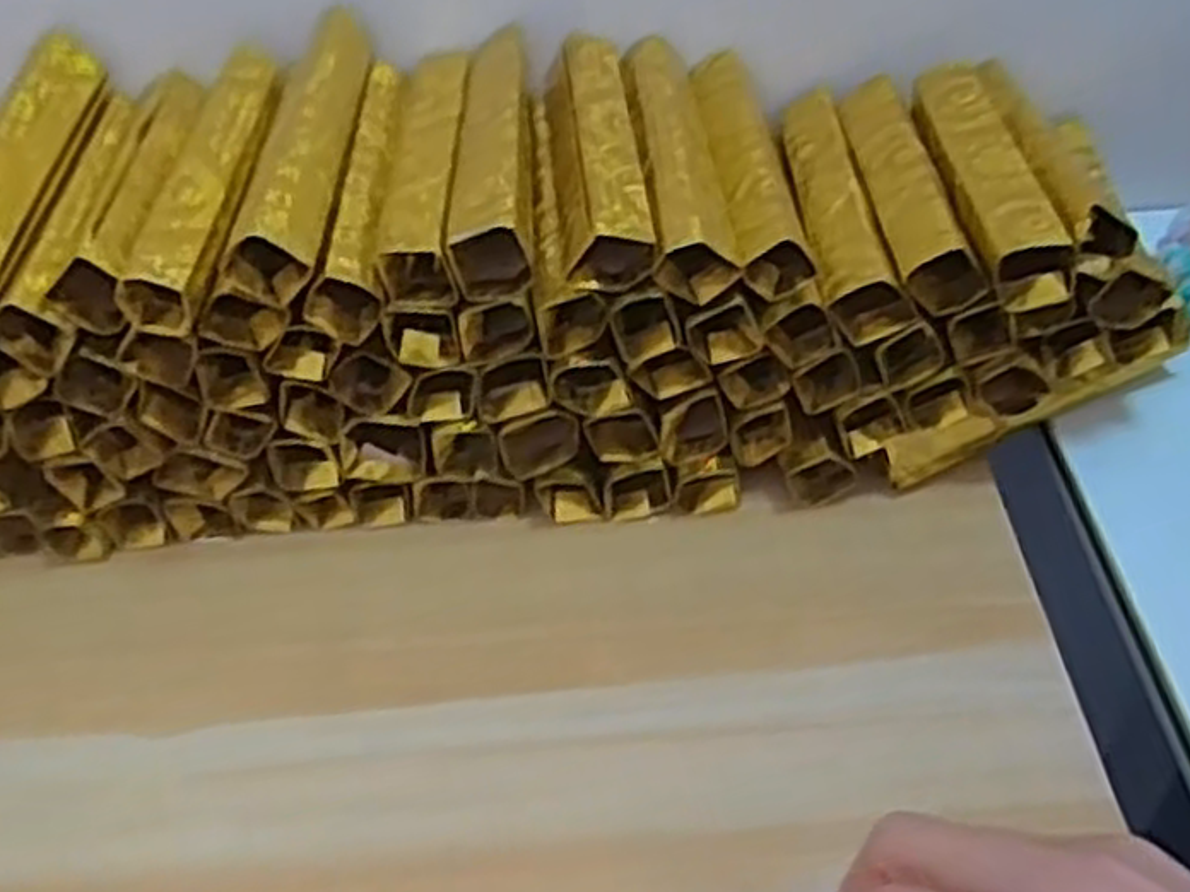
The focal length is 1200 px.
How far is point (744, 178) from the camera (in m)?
0.404
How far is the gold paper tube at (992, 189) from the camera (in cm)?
41.4
